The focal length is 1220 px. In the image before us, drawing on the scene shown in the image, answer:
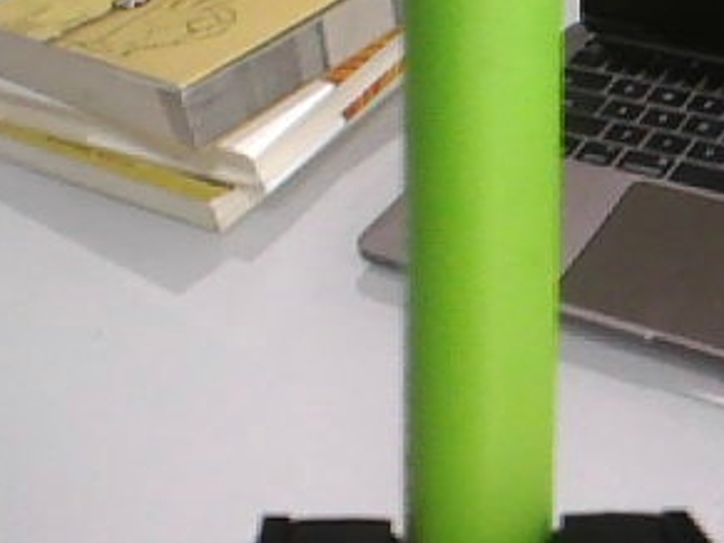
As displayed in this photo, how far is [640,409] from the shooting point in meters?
0.407

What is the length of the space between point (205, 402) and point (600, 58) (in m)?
0.267

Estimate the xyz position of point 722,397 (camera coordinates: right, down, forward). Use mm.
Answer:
(122, 43, 407)

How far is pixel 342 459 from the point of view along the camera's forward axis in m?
0.406

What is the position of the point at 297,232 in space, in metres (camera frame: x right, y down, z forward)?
(-0.026, -0.016, 0.507)

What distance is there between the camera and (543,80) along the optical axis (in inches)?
3.98

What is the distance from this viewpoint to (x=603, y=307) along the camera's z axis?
0.436m

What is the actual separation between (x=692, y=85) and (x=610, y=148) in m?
0.065

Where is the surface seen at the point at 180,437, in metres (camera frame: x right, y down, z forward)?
(-0.061, 0.056, 0.423)

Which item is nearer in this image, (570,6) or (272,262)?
(272,262)

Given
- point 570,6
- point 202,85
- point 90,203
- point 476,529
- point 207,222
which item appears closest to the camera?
point 476,529

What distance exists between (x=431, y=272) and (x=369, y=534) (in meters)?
0.024

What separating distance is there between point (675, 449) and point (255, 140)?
0.211 m

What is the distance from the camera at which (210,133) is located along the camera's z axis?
491mm

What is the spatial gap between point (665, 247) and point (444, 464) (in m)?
0.371

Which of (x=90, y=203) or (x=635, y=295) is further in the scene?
(x=90, y=203)

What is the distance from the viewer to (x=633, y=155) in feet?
1.669

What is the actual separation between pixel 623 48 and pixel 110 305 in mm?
272

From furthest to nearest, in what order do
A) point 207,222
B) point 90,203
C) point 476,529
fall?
point 90,203
point 207,222
point 476,529

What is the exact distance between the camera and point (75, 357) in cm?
46.2

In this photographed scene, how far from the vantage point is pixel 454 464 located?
0.104m

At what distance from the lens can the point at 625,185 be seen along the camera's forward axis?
0.493 m
